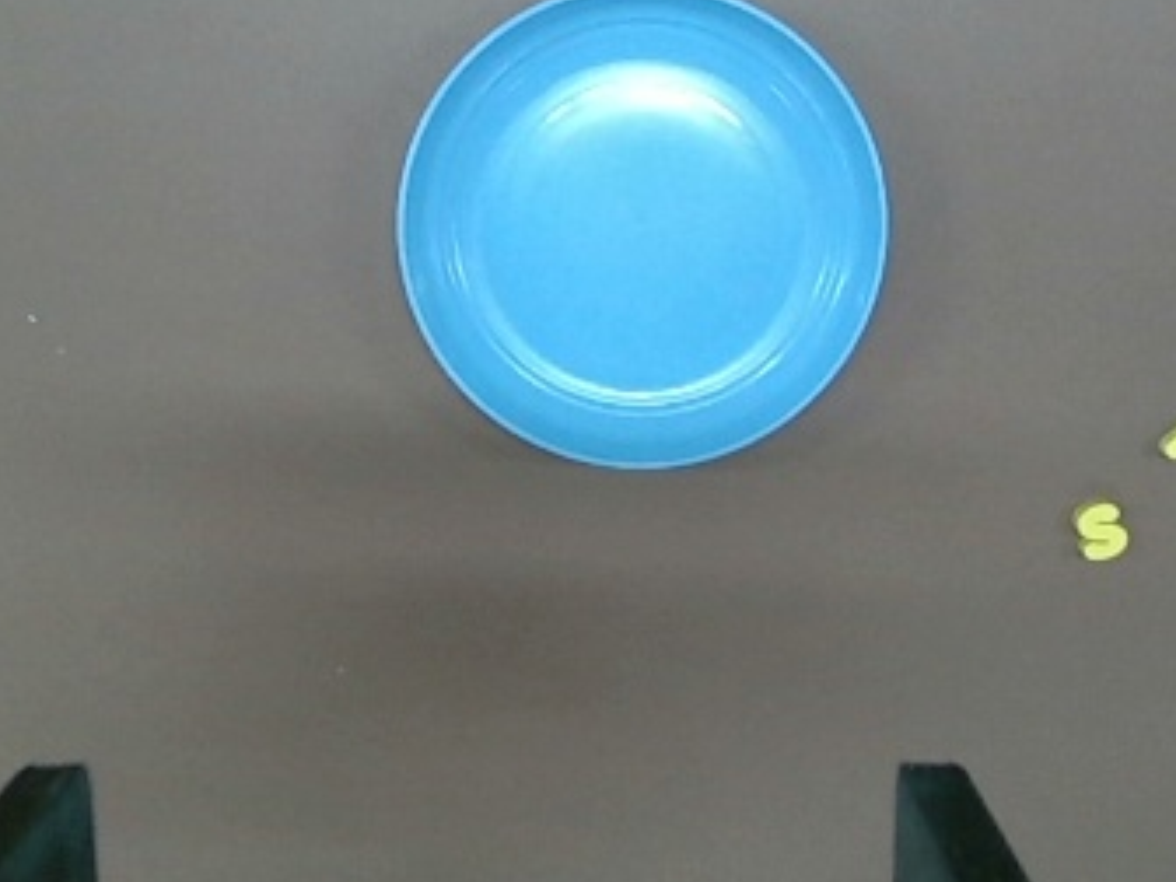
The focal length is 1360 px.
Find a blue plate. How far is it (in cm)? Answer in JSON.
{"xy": [638, 229], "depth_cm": 56.5}
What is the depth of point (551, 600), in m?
0.590
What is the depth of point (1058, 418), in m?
0.581
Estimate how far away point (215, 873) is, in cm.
60.4
